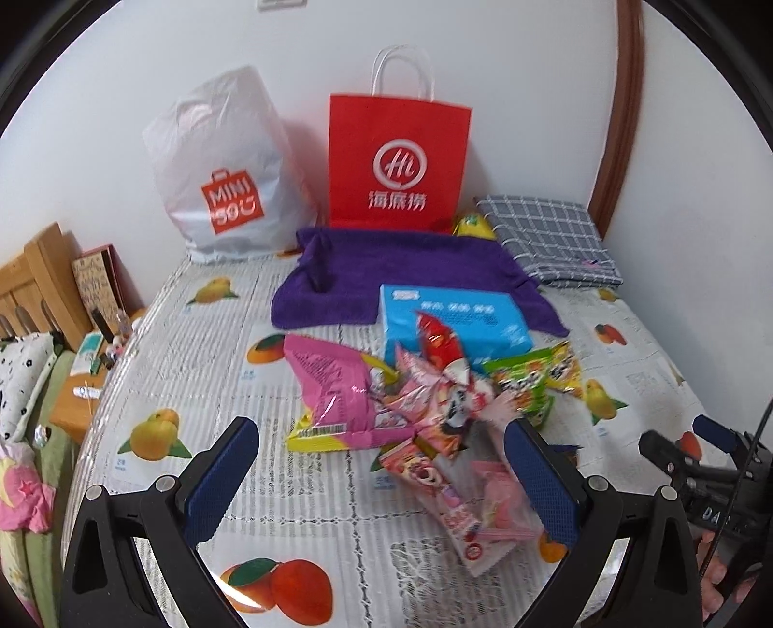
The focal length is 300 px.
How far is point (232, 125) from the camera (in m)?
0.287
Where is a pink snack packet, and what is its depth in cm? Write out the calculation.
Location: (334, 376)
Edges: (340, 345), (361, 448)
Size in pixels = sqrt((361 - 340)^2 + (448 - 345)^2) = 105 px
Physical size ≈ 8.6 cm
Distance from the camera = focal length * physical size / size in pixels = 300 * 8.6 / 105 = 24.6 cm
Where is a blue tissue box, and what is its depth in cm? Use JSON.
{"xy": [489, 325], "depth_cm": 28.0}
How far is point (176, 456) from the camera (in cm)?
20.3
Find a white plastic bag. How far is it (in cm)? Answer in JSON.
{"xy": [229, 179], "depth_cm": 35.6}
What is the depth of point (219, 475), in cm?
7.3
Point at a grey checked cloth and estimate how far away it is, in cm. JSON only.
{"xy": [554, 240], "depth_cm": 53.6}
